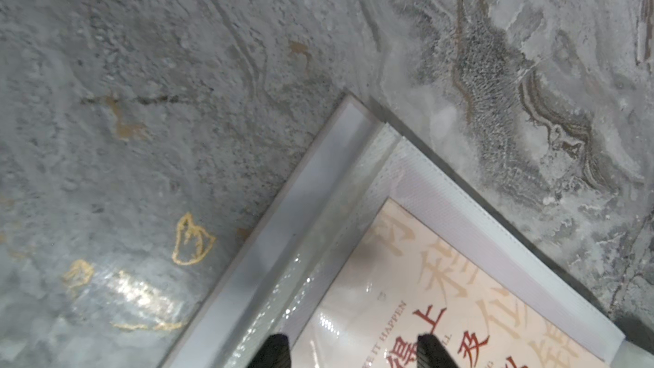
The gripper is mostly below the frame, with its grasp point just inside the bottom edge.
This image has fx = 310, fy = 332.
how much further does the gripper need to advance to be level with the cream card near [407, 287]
Along where the gripper points, the separation between its tips and the cream card near [407, 287] is 3.0 centimetres.
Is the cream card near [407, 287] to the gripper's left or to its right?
To center on the cream card near [407, 287], the arm must translate right.
